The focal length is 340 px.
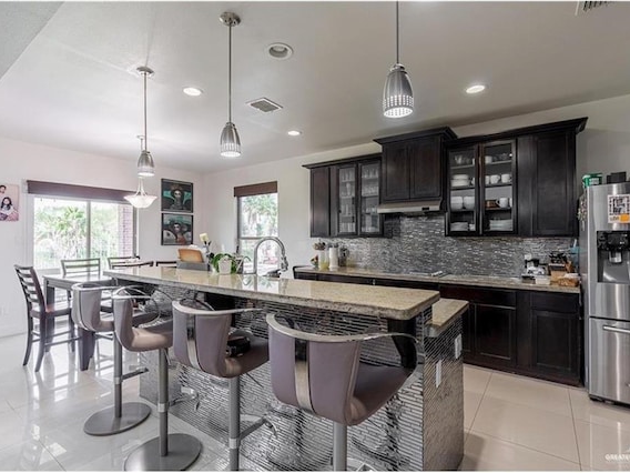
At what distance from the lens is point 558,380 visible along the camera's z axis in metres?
3.06

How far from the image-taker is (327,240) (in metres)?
5.24

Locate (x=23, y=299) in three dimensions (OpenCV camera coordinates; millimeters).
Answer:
(-4082, 879, 4783)

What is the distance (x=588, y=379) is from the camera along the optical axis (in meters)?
2.83

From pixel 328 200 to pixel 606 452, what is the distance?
3655 millimetres

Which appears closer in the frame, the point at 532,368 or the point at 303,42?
the point at 303,42

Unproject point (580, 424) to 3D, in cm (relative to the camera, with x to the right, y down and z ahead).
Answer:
(189, 134, 242)

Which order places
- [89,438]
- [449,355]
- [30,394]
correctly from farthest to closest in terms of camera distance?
[30,394] > [89,438] > [449,355]

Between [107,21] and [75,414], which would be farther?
[75,414]

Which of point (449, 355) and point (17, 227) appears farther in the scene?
point (17, 227)

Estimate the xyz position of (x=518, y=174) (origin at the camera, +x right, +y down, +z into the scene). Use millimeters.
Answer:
(2059, -623, 3447)

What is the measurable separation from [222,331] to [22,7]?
1.90 m

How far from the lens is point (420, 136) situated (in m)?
3.85

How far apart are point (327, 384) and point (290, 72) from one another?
2.39m

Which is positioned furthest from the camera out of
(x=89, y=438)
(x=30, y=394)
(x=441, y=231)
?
(x=441, y=231)

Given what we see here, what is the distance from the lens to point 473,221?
12.5 ft

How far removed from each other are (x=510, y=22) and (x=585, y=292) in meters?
2.29

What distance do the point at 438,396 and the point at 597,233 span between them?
2.11 metres

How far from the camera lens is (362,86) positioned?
296 cm

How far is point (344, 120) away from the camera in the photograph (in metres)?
3.85

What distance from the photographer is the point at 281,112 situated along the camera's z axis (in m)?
3.60

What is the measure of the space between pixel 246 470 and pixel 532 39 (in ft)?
10.6

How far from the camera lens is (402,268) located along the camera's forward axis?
4.48 m
